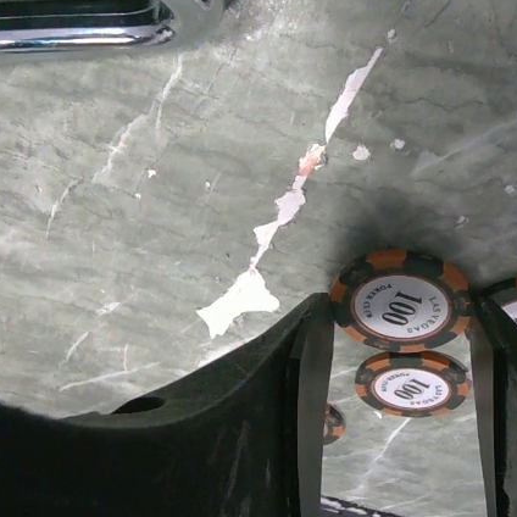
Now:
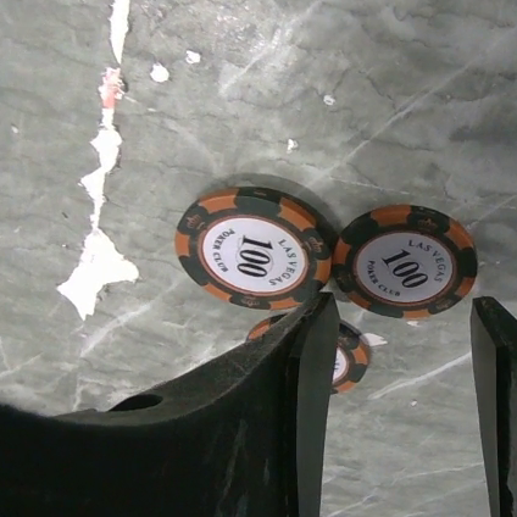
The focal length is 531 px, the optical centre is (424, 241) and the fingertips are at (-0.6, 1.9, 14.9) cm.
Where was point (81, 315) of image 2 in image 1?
[211, 334]
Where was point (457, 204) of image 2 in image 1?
out of view
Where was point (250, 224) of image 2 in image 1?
[409, 282]
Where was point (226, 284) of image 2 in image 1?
[365, 328]
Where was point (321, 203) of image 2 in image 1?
[472, 268]
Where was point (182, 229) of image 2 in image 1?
[343, 280]
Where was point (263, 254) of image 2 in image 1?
[411, 307]
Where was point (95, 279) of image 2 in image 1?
[236, 307]
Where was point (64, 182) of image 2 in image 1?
[237, 229]
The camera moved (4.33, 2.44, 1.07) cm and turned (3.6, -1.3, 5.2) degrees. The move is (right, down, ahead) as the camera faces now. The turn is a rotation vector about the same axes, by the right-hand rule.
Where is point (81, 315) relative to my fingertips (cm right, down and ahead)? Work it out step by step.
In image 1: (211, 334)
Lens distortion: small
Without the rotation = (211, 334) rotated by (-3.6, 1.3, -5.2) degrees = (233, 386)
Shift in x = 233 - 81 = 152 px
Pixels from centre = 233 - 424 = -191 px
Depth = (focal length * move right - pixels from centre * move ahead) / shift = (531 * 4.33 - (-191) * 1.07) / 152 = (2299.23 - (-204.37)) / 152 = 2503.6 / 152 = 16.5 cm
Right of the camera = (x - centre x) * depth / focal length = (81 - 424) * 16.5 / 531 = -10.7 cm
Down from the camera = (y - centre y) * depth / focal length = (315 - 241) * 16.5 / 531 = 2.3 cm
Offset = (right, down, depth) - fingertips = (-10.7, 2.3, 16.5) - (-0.6, 1.9, 14.9) = (-10.1, 0.4, 1.6) cm
Is that point where the fingertips would close? no
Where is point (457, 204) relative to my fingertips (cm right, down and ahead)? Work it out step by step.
In image 1: out of view, so can't triangulate
Depth by eye ~ 13.4 cm
Right of the camera = (x - centre x) * depth / focal length = (457 - 424) * 13.4 / 531 = 0.8 cm
Down from the camera = (y - centre y) * depth / focal length = (204 - 241) * 13.4 / 531 = -0.9 cm
Offset = (right, down, depth) - fingertips = (0.8, -0.9, 13.4) - (-0.6, 1.9, 14.9) = (1.4, -2.8, -1.5) cm
Is that point where the fingertips would close? no
